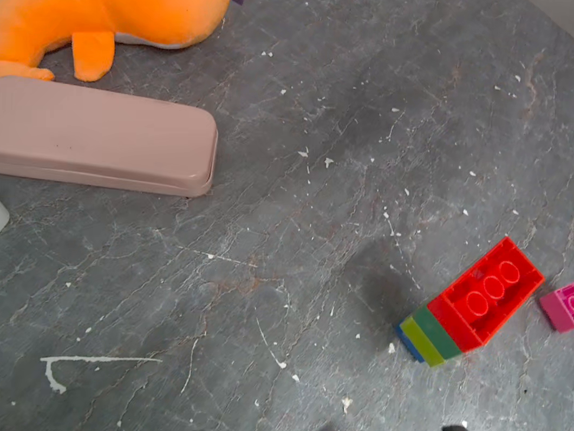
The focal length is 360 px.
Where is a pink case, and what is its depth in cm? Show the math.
Location: (40, 129)
Edges: (81, 182), (95, 88)
Apparent span = √((95 − 81)² + (182 − 88)²) = 95 px
True span ≈ 7.0 cm
Depth = focal length × true span / apparent span = 360 × 7.0 / 95 = 26.5 cm
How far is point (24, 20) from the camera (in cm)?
27.8
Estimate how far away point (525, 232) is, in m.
0.359
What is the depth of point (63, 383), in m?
0.218
